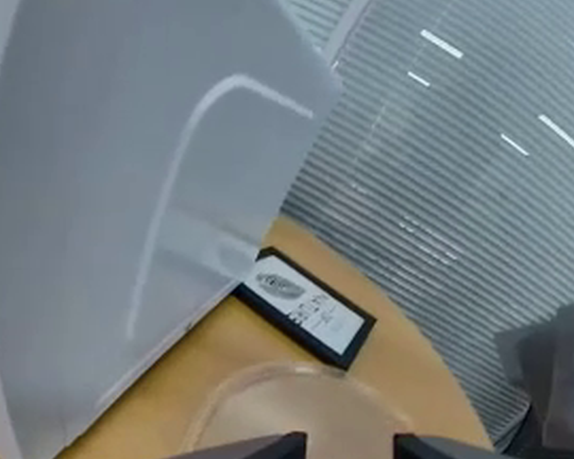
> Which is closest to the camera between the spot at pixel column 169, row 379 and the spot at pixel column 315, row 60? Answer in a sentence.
The spot at pixel column 315, row 60 is closer to the camera.
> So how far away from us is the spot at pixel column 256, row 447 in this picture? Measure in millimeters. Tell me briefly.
86 millimetres or so.
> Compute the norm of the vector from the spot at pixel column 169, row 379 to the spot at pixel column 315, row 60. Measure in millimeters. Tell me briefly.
Looks like 254 millimetres.
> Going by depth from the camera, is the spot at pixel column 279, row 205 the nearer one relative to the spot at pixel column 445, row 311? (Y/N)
Y
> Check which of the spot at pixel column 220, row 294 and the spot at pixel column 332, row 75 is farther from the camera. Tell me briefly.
Looks like the spot at pixel column 220, row 294.
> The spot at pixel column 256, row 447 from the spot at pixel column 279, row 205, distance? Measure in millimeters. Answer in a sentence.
The distance is about 273 millimetres.
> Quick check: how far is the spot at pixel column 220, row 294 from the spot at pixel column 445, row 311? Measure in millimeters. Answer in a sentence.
I'd say 693 millimetres.
